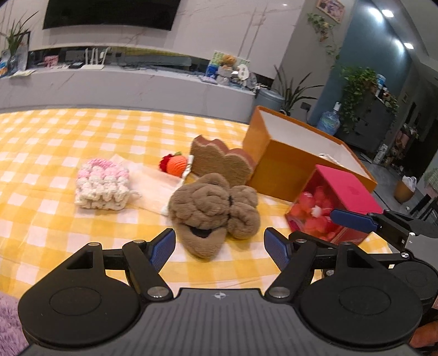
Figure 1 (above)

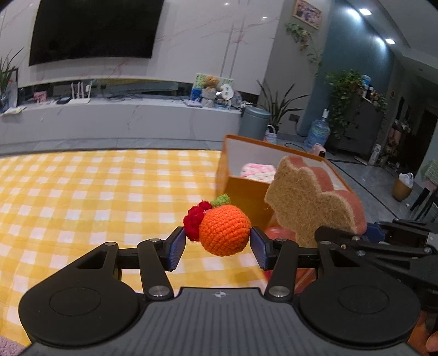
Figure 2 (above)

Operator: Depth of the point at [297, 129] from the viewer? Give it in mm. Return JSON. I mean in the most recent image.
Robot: {"estimate_mm": 2550}
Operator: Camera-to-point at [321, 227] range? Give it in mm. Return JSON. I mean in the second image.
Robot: {"estimate_mm": 169}
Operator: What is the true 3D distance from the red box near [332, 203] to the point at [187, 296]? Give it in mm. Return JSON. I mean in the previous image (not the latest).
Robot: {"estimate_mm": 297}
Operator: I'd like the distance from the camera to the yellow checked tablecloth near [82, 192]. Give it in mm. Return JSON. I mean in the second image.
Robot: {"estimate_mm": 374}
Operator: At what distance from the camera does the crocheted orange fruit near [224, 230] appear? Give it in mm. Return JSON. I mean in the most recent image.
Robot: {"estimate_mm": 134}
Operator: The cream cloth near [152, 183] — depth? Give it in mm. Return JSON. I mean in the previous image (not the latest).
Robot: {"estimate_mm": 335}
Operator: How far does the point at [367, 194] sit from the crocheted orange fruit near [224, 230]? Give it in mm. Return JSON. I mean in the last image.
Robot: {"estimate_mm": 2236}
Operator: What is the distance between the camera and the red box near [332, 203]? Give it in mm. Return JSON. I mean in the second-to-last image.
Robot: {"estimate_mm": 289}
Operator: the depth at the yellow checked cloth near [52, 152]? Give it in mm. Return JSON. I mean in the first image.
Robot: {"estimate_mm": 309}
